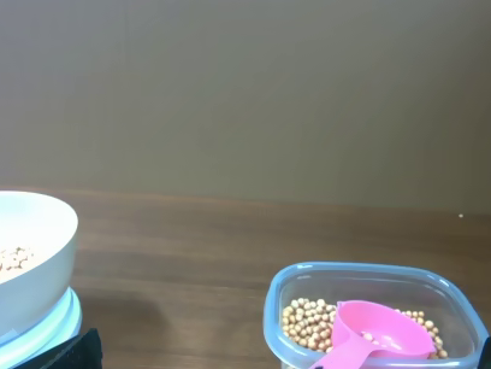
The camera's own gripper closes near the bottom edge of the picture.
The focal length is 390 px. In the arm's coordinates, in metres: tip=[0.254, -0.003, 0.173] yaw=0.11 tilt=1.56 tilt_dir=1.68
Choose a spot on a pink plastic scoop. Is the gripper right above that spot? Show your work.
Pink plastic scoop: pixel (373, 328)
Going straight down, the gripper lands: below the picture
Gap right in the picture ≈ 0.077 m
Gap up in the picture ≈ 0.178 m
Picture right, in the arm's axes = (cos(yaw), sin(yaw)) = (cos(0.11), sin(0.11)) = (0.994, 0.110)
Picture up, in the arm's axes = (-sin(yaw), cos(yaw)) = (-0.110, 0.994)
Move = gap right · picture right + gap up · picture up = 0.077 · (0.994, 0.110) + 0.178 · (-0.110, 0.994) = (0.057, 0.185) m
New position = tip + move = (0.254, -0.003) + (0.057, 0.185) = (0.311, 0.182) m
Distance to move = √(0.057² + 0.185²) = 0.194 m
Lined up (within 0.02 m)? 0.194 ≥ 0.02, so no
